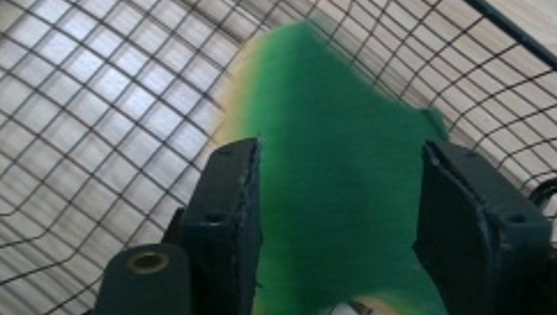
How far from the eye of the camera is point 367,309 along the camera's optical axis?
192 millimetres

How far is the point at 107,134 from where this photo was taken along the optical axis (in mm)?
196

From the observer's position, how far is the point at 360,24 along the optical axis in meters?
0.21

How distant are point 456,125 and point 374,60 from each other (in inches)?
1.77

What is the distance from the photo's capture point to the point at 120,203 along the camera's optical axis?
0.629ft

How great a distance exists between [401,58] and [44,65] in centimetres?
14.5

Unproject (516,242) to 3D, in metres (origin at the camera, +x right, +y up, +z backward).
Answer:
(0.034, -0.012, -0.069)

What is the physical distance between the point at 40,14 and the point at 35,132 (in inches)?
1.91

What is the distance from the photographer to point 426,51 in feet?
0.70

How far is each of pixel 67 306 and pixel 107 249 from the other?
0.02 metres

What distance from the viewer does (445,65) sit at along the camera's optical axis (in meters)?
0.21

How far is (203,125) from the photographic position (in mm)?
200

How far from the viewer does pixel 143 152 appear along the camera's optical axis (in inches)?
7.72

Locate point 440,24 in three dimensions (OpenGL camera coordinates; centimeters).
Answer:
(7.2, 5.9, -21.8)

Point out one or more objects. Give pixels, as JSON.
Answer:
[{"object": "sponge", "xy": [330, 182]}]

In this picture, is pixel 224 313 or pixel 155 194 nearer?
pixel 224 313

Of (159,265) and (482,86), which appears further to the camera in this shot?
(482,86)

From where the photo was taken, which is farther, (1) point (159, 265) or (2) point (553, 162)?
(2) point (553, 162)
